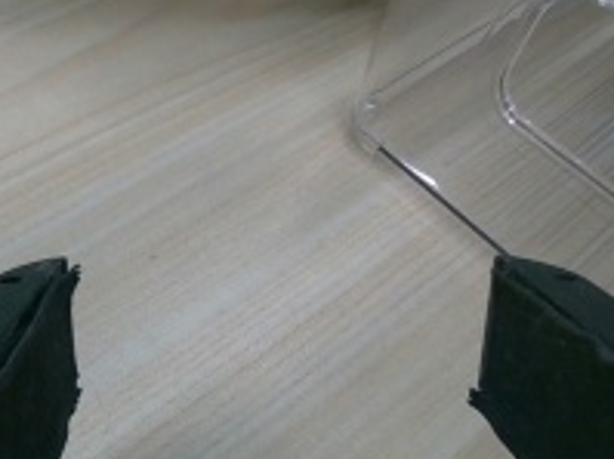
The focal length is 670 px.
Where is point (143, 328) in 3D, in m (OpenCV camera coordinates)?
(-0.036, 0.022, 0.143)

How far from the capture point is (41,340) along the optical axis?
0.258ft

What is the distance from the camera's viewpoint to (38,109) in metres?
0.173

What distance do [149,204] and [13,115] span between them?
0.046m

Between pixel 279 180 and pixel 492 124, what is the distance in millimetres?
67

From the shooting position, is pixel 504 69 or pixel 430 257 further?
pixel 504 69

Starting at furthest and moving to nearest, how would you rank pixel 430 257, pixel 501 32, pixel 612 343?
pixel 501 32 → pixel 430 257 → pixel 612 343

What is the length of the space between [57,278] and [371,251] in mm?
94

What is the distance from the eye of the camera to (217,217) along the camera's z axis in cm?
16.4

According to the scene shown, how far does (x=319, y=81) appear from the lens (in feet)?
0.654

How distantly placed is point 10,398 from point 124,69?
0.137 meters

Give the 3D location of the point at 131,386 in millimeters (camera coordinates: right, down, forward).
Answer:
(-37, 33, 135)

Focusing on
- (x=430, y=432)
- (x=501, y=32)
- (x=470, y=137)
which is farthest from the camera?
(x=501, y=32)

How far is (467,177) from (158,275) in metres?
0.088

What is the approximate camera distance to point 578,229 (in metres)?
0.183

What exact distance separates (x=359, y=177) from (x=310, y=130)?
0.020m

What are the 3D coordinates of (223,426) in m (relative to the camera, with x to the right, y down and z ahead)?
(-0.017, 0.040, 0.134)

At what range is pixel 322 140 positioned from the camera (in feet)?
0.609

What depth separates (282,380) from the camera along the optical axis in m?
0.143

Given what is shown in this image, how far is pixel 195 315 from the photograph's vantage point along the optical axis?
14.7 centimetres

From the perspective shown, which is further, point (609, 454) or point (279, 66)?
point (279, 66)

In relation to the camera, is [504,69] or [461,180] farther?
[504,69]

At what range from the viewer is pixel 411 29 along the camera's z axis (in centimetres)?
21.8
